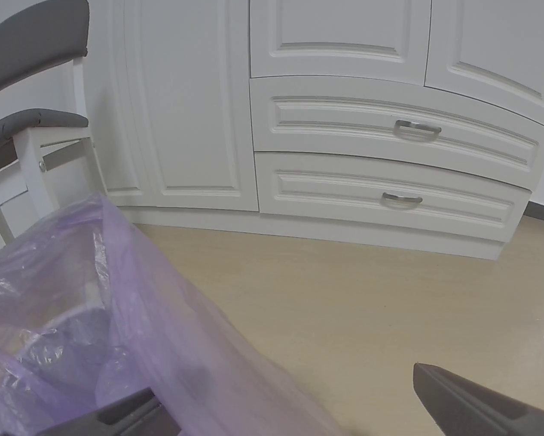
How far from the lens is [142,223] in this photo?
873 millimetres

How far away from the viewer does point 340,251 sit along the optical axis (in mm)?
618

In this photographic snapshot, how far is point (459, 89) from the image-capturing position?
0.370m

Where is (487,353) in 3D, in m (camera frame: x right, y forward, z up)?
(0.429, 0.261, -0.255)

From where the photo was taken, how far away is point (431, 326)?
0.352 metres

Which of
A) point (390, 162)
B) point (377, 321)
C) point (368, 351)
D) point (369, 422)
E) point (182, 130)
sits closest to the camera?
point (369, 422)

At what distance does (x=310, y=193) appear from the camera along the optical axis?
610 millimetres

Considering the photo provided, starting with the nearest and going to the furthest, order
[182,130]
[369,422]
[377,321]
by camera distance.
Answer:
[369,422]
[377,321]
[182,130]

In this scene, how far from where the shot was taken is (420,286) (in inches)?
17.95

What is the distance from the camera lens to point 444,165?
1.469ft

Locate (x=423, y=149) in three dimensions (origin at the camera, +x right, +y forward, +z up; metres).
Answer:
(0.351, 0.453, 0.176)

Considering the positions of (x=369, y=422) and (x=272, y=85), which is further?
(x=272, y=85)

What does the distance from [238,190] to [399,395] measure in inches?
24.84

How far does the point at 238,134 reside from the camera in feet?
1.924

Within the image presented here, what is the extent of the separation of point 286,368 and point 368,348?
0.158m

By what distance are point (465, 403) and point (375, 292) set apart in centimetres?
47.5

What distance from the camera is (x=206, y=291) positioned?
517 millimetres

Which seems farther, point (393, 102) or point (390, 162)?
point (390, 162)

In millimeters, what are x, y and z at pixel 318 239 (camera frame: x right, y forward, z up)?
(143, 680, -67)

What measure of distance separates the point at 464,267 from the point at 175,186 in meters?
0.941

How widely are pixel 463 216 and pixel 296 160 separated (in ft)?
1.606

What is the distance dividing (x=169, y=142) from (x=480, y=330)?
95.4 cm

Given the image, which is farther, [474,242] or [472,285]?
[474,242]
